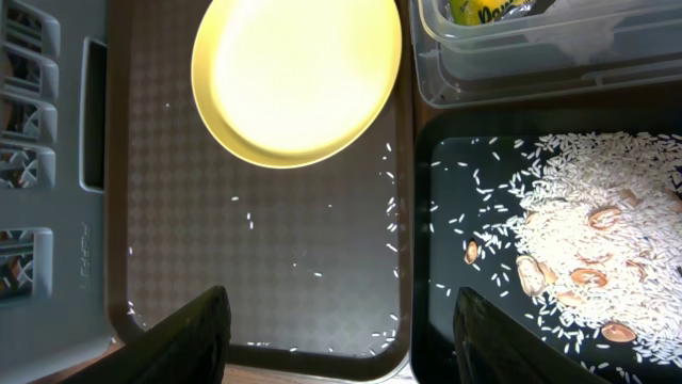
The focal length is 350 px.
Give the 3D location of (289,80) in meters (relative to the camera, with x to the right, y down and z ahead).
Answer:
(-0.042, -0.095, 0.298)

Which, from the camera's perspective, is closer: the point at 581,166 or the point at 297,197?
the point at 581,166

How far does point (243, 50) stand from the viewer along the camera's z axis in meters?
0.312

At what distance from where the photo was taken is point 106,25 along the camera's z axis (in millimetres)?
349

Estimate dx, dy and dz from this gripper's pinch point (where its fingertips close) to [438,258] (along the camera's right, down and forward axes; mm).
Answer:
(76, 16, 163)

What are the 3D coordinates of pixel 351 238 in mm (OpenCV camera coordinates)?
(11, 38, 278)

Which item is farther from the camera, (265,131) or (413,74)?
(265,131)

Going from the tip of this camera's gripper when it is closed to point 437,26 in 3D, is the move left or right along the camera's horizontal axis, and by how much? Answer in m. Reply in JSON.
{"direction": "right", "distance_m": 0.050}

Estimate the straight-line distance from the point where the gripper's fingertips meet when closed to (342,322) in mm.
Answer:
196

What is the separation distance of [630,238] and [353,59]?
0.758 ft

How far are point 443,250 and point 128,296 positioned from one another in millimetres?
306

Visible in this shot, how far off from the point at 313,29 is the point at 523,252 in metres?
0.241

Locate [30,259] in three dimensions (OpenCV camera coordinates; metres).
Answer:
(-0.260, 0.058, 0.289)

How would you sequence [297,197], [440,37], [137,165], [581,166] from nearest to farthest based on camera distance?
[440,37] → [581,166] → [297,197] → [137,165]

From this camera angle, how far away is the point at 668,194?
0.711 ft

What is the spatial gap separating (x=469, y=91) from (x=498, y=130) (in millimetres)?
36

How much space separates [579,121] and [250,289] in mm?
284

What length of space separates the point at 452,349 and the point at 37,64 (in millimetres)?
414

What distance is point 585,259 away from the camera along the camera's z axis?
0.226 m

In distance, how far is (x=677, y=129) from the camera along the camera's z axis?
218 millimetres

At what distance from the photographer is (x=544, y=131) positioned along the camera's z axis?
0.241 meters

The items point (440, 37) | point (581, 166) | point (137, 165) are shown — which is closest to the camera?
point (440, 37)

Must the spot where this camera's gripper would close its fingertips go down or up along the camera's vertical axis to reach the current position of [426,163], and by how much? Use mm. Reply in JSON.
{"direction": "up", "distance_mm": 55}

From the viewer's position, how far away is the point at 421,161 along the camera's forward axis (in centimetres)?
26.1

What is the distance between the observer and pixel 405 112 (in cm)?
26.5

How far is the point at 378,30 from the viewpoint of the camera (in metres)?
0.271

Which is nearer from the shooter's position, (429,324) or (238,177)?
(429,324)
